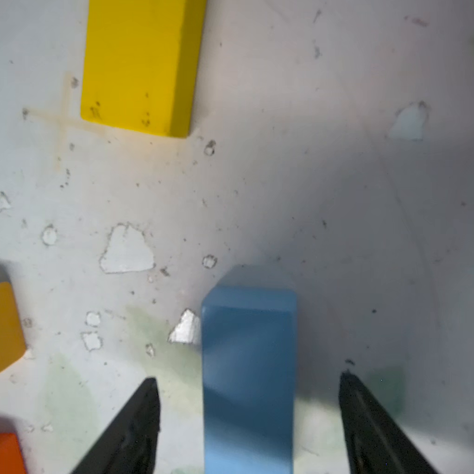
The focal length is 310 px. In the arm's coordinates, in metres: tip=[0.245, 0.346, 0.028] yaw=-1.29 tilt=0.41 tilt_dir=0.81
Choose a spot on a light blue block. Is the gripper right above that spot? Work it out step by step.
Light blue block: at (247, 345)
Spot straight below the gripper: (242, 383)
Offset right in the image: about 0.003 m
Offset up in the image: about 0.013 m
Image right, in the arm's axes = (cos(yaw), sin(yaw)) = (cos(-1.29), sin(-1.29)) = (0.277, -0.961)
Image up, in the arm's axes = (-sin(yaw), cos(yaw)) = (0.961, 0.277)
Move = offset right * image right + offset up * image up = 0.003 * (0.277, -0.961) + 0.013 * (0.961, 0.277) = (0.013, 0.001) m
Goal = tip + move = (0.245, 0.346) + (0.013, 0.001) = (0.258, 0.347) m
Length of the move = sqrt(0.013^2 + 0.001^2) = 0.013 m
Lined up (within 0.02 m)? 0.013 < 0.02, so yes
